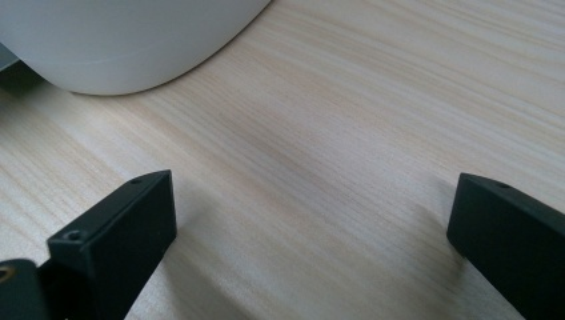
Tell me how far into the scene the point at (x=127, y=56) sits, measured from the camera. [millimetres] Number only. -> 103
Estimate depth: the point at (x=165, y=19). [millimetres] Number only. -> 101
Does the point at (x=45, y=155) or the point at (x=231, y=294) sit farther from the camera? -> point at (x=45, y=155)
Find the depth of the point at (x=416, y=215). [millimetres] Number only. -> 100
